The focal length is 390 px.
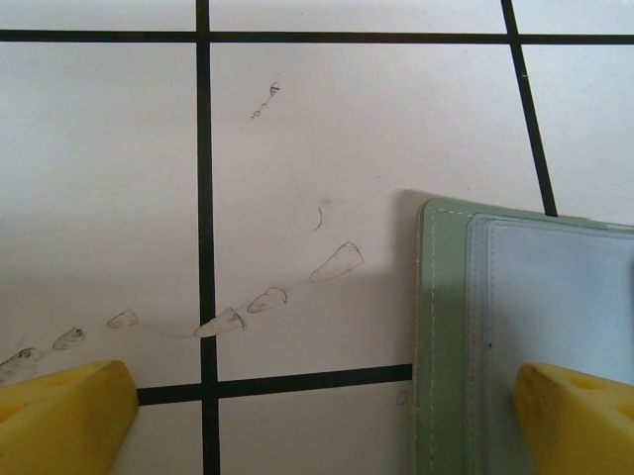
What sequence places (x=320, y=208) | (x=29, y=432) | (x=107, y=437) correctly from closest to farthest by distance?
(x=29, y=432), (x=107, y=437), (x=320, y=208)

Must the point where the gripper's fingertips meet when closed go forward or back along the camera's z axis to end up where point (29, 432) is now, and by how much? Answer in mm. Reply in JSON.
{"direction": "back", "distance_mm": 30}

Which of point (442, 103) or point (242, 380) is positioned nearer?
point (242, 380)

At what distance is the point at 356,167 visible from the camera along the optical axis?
0.112m

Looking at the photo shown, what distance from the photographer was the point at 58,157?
0.104m

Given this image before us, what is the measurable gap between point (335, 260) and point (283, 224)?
0.017m

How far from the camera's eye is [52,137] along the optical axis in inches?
4.14

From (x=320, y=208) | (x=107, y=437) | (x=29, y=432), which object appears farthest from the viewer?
(x=320, y=208)

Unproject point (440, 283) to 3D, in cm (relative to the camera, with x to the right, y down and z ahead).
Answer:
(3.2, 1.1, 10.1)

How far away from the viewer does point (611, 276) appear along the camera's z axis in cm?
10.7

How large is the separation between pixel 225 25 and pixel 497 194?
9.6 centimetres

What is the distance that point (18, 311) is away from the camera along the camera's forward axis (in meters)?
0.095

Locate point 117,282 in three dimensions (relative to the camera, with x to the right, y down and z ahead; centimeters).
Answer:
(-5.0, 1.1, 9.9)

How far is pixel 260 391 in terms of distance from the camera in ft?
0.318

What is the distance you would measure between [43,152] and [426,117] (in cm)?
10.8

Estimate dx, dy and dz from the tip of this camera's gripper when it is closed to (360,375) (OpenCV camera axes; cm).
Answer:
(1.0, 0.1, 0.6)

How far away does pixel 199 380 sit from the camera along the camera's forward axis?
9.6 centimetres

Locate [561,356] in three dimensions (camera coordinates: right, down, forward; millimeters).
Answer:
(64, 31, 102)

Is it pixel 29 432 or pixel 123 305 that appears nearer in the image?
pixel 29 432

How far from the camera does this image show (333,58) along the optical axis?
119 millimetres

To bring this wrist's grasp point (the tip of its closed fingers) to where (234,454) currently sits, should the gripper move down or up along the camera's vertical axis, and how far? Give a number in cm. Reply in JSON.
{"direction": "down", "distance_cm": 1.7}

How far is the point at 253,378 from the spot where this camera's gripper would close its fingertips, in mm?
17

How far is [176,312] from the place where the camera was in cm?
9.9

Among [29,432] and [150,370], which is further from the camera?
[150,370]

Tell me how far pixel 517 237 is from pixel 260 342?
0.074 m

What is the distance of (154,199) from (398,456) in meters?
0.091

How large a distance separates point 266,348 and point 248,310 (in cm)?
1.1
